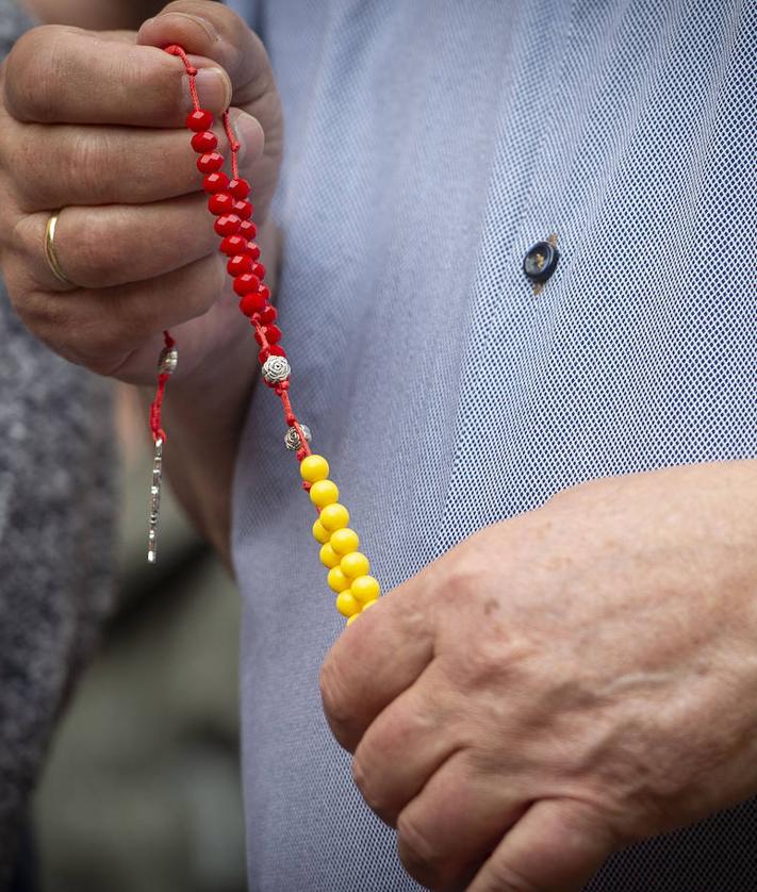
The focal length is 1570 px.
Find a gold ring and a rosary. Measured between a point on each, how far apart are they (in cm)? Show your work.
Gold ring: pixel (52, 250), depth ≈ 43.7 cm
Rosary: pixel (270, 364), depth ≈ 42.3 cm
Gap across the image ≈ 7.0 cm
Depth gap = 43.7 - 42.3 = 1.4 cm
Distance = √(gap across the image² + depth gap²) = √(7.0² + 1.4²) = 7.1 cm
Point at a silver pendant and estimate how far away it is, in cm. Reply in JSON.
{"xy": [155, 501], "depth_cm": 45.4}
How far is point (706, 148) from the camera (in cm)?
41.3
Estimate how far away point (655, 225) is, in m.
0.419
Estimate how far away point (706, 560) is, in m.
0.355
